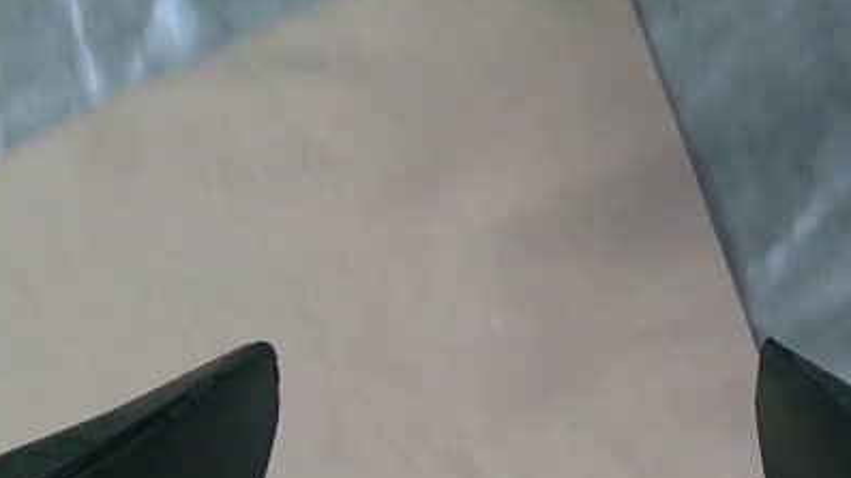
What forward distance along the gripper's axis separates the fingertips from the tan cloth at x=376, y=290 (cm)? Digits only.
6.6
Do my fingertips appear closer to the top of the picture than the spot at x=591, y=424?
yes
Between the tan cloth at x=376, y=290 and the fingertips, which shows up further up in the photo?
the tan cloth at x=376, y=290
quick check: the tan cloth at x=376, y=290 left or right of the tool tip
left
